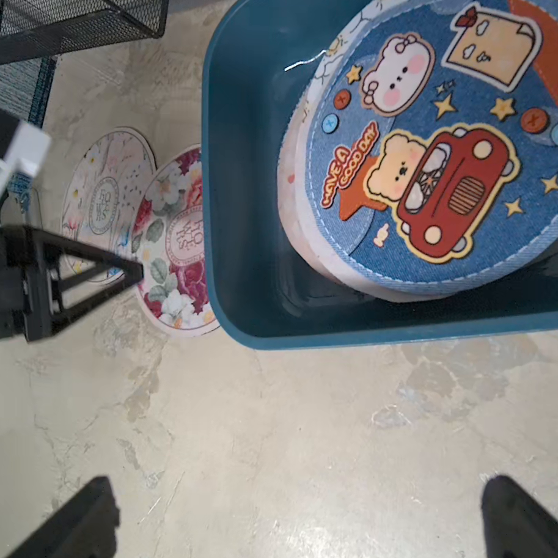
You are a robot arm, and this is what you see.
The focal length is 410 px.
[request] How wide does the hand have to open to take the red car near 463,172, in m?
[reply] 0.05 m
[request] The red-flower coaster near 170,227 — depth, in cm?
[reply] 43 cm
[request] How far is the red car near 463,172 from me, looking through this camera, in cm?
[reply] 25 cm
